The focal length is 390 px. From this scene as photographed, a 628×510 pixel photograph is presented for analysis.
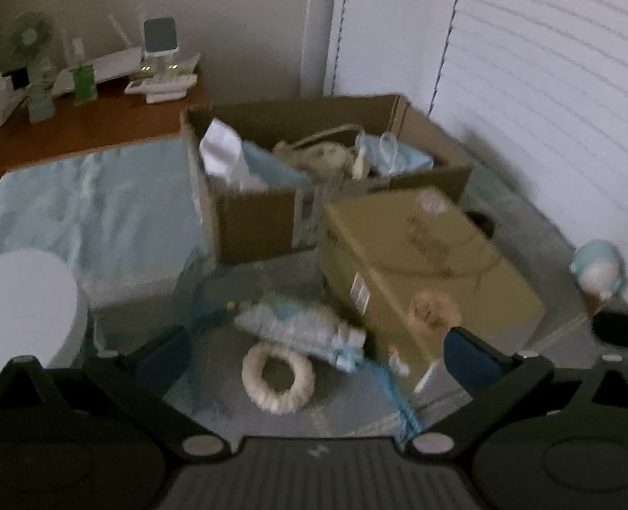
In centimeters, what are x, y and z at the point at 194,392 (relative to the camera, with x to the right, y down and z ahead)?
(-7.0, 8.2, 21.4)

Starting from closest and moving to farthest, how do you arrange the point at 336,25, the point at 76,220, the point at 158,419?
the point at 158,419 → the point at 76,220 → the point at 336,25

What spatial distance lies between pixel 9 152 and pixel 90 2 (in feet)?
1.37

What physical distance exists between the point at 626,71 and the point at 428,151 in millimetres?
222

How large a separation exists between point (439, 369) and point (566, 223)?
293mm

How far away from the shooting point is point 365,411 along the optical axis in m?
0.21

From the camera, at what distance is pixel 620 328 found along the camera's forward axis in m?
0.14

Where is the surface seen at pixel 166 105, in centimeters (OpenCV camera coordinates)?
(-26.0, -26.0, 61.8)

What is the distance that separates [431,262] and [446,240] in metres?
0.03

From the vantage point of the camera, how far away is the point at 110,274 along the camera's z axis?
0.884 ft

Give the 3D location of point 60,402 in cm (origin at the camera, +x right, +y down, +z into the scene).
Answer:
(-5.3, 3.2, 6.6)

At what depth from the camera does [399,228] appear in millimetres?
241

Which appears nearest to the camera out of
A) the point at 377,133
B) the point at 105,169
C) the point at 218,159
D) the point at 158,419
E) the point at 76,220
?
the point at 158,419

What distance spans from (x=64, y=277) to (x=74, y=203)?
0.608ft

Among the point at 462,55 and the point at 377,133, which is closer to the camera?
the point at 377,133

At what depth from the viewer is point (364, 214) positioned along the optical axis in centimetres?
24.8

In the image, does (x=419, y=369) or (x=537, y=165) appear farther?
(x=537, y=165)

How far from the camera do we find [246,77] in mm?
913

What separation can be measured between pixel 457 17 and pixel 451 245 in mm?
389

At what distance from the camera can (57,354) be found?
147 mm

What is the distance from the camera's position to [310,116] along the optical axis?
36.9 centimetres

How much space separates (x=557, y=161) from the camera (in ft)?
1.17

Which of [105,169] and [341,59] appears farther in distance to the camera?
[341,59]
